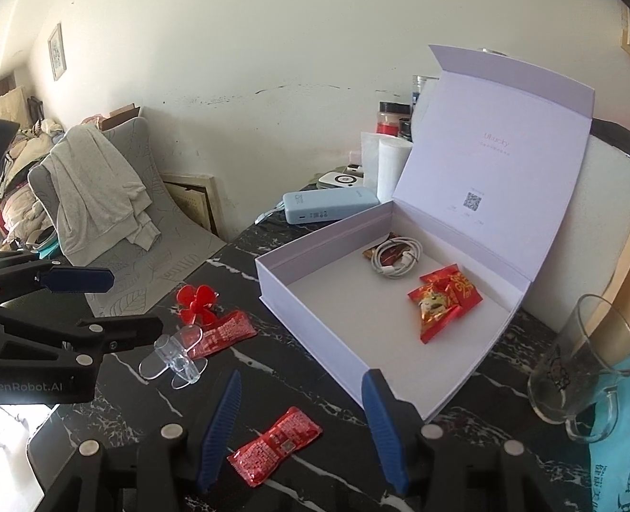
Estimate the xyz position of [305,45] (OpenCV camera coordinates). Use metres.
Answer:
(-0.014, -0.479, 0.539)

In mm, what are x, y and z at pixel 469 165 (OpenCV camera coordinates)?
(193, -119, 323)

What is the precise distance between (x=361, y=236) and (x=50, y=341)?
1.196 ft

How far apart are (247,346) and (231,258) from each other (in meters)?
0.158

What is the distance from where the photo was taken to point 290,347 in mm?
280

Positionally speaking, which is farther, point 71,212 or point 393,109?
point 71,212

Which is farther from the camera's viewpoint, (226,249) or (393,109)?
(393,109)

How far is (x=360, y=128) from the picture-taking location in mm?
596

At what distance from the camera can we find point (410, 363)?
25.8cm

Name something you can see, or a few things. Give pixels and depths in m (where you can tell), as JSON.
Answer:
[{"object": "red packet", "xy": [226, 332], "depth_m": 0.285}, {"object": "blue power bank", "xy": [331, 208], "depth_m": 0.455}, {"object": "open white box", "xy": [350, 344]}, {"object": "glass mug", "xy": [583, 363]}, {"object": "white cable", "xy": [397, 256]}, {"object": "red propeller", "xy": [197, 304], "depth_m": 0.296}]

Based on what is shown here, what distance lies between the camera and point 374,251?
382 millimetres

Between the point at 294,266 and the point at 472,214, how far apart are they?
22.7 cm

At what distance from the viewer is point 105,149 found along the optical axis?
70.7 cm

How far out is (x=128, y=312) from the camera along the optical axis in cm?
67.7

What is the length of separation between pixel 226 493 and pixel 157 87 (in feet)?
3.714

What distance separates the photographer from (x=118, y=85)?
0.892 metres

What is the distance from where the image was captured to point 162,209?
0.876 m

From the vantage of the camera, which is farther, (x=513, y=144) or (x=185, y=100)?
(x=185, y=100)
